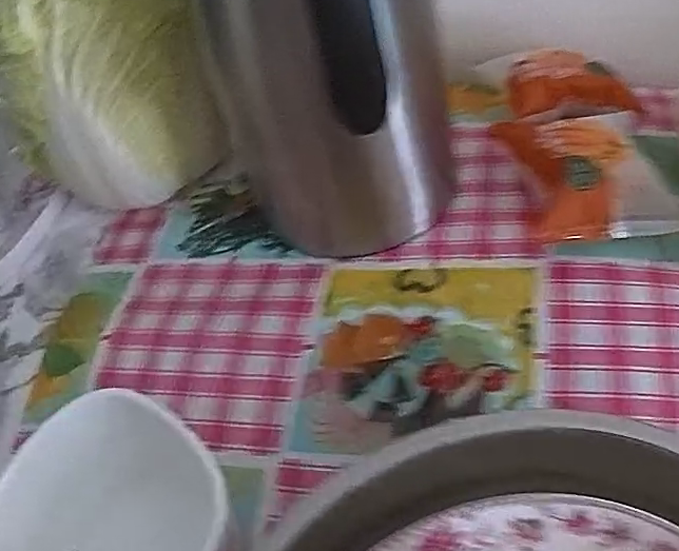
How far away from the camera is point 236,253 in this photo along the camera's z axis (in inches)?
15.82

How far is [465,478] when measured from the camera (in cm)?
21.8

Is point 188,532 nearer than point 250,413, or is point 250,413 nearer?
point 188,532

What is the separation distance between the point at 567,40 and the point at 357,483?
382mm

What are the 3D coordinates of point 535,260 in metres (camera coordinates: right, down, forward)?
(0.107, -0.010, 0.345)

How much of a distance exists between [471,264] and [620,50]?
24.1 centimetres

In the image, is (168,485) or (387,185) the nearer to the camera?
(168,485)

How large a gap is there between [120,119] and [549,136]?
0.24m

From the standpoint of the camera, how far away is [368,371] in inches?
12.64

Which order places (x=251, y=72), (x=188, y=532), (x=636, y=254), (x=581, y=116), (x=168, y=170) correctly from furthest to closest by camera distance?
(x=168, y=170) > (x=581, y=116) > (x=636, y=254) > (x=251, y=72) > (x=188, y=532)

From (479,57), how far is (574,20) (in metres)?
0.08

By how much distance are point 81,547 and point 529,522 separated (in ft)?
0.71

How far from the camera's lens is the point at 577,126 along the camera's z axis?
13.76 inches

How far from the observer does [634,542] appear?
0.19m

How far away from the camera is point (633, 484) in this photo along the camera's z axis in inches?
8.11

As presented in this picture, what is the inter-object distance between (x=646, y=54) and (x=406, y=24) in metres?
0.26

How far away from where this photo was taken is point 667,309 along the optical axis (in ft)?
1.00

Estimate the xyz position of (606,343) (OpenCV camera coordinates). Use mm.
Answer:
(132, 32, 301)

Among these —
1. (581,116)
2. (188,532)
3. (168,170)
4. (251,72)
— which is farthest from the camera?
(168,170)

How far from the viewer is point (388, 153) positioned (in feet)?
1.10

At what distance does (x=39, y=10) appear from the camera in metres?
0.30

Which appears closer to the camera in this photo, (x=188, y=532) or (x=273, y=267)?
(x=188, y=532)

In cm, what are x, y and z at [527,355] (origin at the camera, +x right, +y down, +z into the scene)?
(9.3, 3.8, 30.8)
